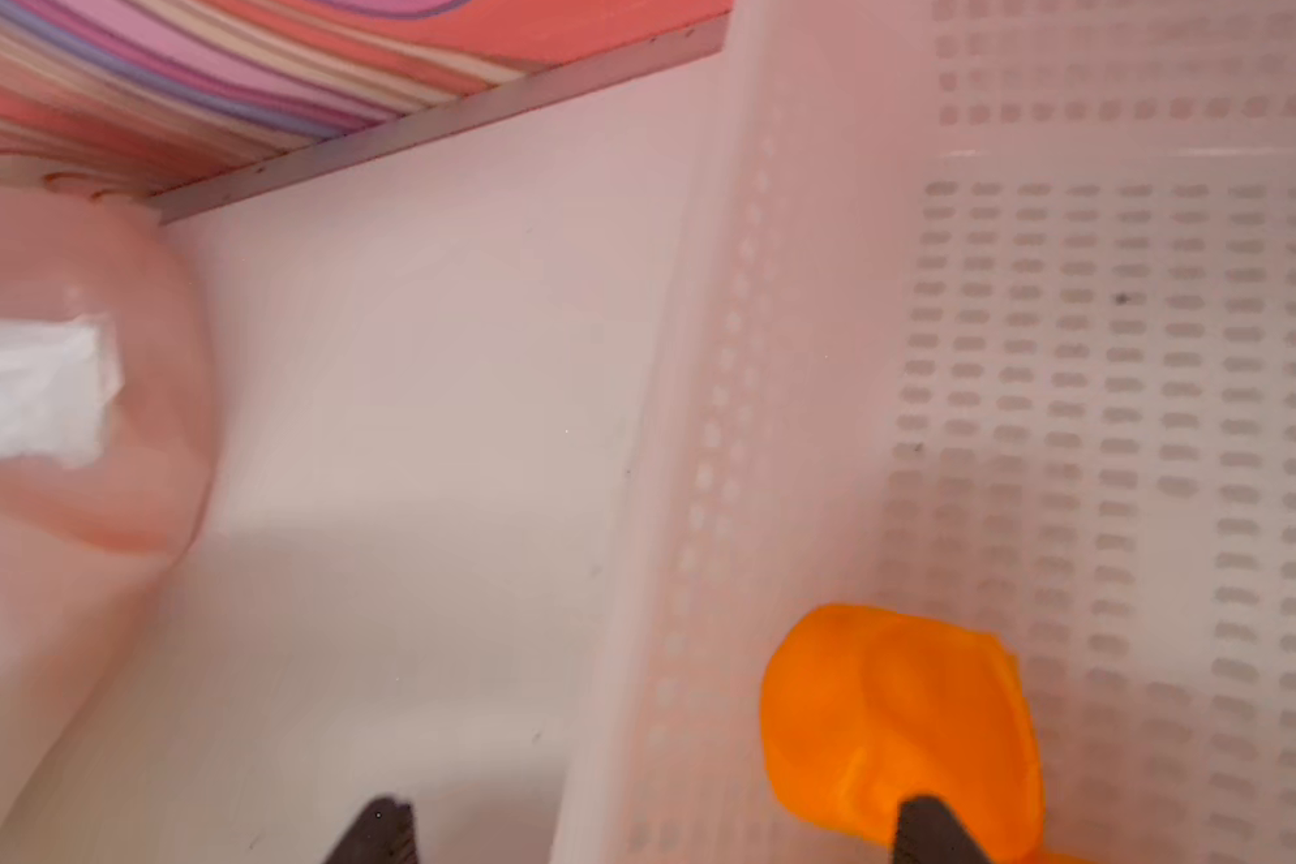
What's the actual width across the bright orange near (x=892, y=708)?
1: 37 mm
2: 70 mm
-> 2
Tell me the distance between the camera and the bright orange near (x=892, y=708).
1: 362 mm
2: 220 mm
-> 2
